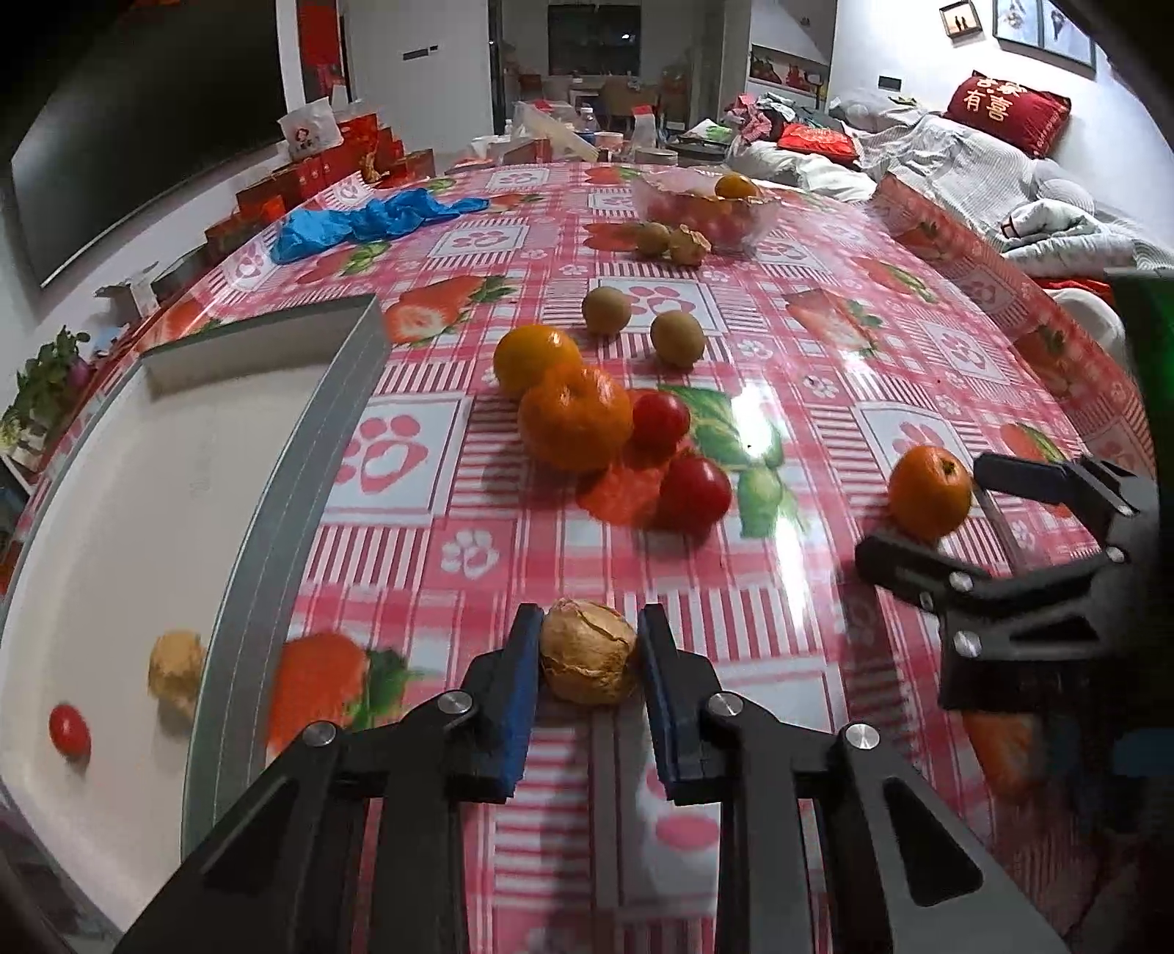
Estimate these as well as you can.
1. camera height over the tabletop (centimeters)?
12.6 centimeters
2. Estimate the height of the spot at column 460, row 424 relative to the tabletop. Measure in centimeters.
0.0 centimeters
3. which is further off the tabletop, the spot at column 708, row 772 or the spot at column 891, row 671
the spot at column 708, row 772
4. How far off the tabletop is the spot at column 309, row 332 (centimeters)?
2.2 centimeters
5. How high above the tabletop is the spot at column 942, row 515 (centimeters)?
2.0 centimeters
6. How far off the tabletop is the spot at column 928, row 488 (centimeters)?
2.5 centimeters
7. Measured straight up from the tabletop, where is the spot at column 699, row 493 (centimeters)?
1.7 centimeters
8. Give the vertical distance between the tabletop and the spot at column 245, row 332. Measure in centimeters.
3.1 centimeters
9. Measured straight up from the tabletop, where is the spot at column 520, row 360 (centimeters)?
2.4 centimeters
